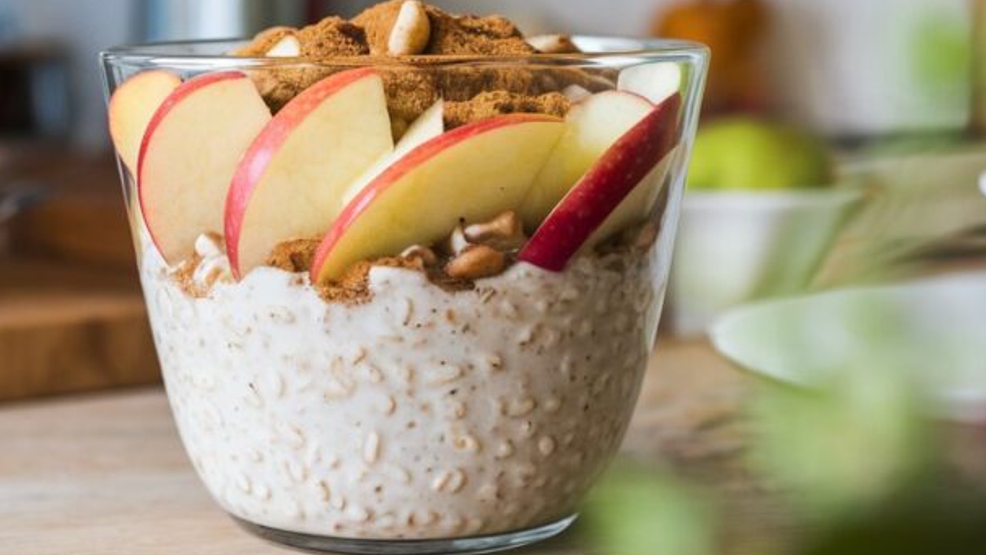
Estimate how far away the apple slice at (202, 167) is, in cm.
46.3
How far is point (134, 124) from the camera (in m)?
0.489
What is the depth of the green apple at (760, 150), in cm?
85.3
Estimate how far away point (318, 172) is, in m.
0.442
